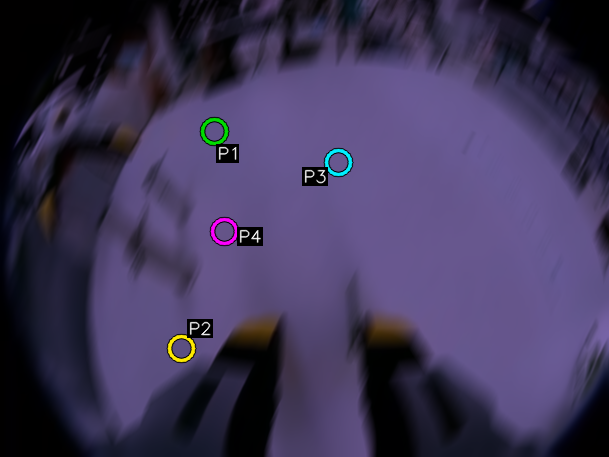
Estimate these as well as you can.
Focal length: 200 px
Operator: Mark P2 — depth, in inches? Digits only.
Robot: 4.5
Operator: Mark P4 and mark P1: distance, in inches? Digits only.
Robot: 7.4
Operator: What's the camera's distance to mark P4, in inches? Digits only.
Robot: 6.4
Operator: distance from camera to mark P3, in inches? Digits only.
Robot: 7.6
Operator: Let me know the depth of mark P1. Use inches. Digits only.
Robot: 9.9
